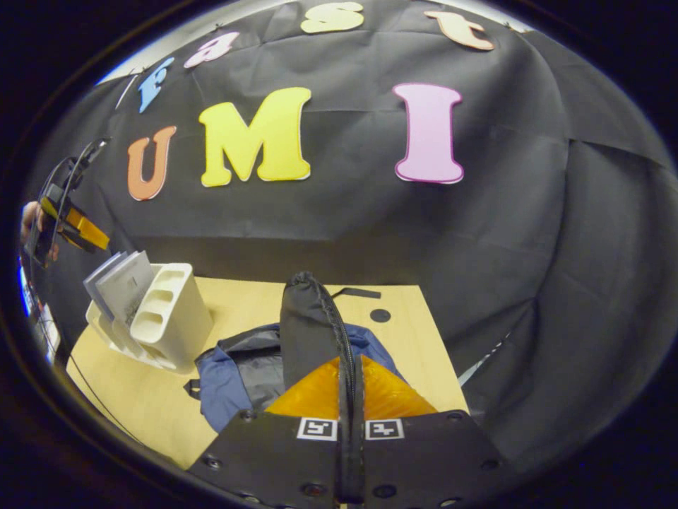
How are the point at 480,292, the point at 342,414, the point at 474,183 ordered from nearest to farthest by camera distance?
the point at 342,414 < the point at 474,183 < the point at 480,292

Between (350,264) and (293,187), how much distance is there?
11.39 inches

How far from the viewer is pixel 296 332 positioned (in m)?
0.185

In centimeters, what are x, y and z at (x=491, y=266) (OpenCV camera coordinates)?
(45.5, 2.8, 58.9)

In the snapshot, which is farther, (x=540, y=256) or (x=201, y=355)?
(x=540, y=256)

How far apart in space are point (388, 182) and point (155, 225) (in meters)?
0.825

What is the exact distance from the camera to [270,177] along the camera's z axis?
0.575 metres

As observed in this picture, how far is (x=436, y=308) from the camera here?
2.294ft

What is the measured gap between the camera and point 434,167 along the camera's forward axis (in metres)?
0.502

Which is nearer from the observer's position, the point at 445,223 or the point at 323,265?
the point at 445,223

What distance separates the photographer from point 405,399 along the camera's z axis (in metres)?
0.080

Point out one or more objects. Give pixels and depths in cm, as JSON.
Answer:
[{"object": "schoolbag", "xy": [222, 375], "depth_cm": 36.9}]

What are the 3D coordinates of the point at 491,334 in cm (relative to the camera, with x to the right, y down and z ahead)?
(56.4, 31.8, 67.6)

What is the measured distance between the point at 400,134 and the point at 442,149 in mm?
108

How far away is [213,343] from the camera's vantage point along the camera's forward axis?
1.634 feet

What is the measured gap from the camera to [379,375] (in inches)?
4.18

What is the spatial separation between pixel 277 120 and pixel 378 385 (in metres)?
0.650

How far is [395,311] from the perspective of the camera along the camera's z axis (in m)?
0.609
